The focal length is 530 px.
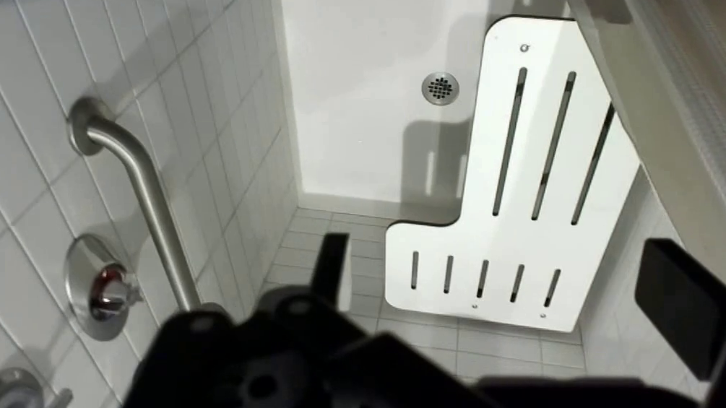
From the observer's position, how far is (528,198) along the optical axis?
46.87 inches

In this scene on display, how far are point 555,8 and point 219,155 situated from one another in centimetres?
91.7

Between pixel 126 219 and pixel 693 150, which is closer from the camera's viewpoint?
pixel 693 150

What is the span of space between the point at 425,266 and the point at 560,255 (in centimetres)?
34.9

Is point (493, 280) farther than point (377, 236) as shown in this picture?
No

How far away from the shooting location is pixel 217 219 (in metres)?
1.281

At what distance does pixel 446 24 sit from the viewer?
147.0 cm

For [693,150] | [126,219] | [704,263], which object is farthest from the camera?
[126,219]

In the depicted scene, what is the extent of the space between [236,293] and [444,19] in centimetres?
94.8

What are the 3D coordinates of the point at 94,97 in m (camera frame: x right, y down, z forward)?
(-0.387, -0.154, 0.792)

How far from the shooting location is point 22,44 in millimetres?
652

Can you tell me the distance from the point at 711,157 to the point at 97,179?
800mm

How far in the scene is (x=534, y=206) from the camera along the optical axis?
1.203 metres

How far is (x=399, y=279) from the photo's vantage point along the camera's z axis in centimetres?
146.8

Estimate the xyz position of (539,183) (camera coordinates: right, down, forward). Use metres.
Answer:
(0.396, -0.045, 1.159)

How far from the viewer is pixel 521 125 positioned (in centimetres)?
107.3

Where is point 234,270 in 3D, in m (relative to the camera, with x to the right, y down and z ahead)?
(-0.338, 0.176, 1.432)

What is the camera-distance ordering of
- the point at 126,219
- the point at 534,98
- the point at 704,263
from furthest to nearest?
1. the point at 534,98
2. the point at 126,219
3. the point at 704,263

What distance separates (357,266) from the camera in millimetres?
1731

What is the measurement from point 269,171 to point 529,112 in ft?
2.760

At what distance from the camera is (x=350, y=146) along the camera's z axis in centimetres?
181.2

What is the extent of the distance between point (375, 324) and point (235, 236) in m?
0.479

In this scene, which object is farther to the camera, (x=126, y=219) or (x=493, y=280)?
(x=493, y=280)
